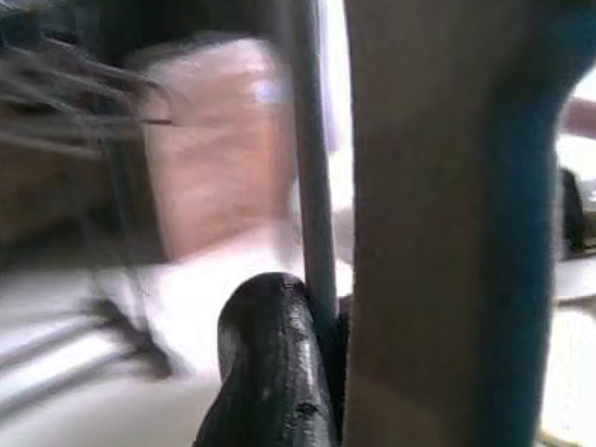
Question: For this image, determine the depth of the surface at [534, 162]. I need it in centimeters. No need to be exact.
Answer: 7 centimeters

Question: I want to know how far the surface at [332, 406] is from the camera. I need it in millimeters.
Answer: 69 millimeters

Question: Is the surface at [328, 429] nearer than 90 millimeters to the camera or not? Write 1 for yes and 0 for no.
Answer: 1

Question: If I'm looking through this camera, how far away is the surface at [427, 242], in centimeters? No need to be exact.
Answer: 7 centimeters

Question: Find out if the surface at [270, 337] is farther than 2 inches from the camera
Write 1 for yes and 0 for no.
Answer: 1

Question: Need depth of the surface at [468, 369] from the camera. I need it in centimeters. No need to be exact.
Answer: 6 centimeters

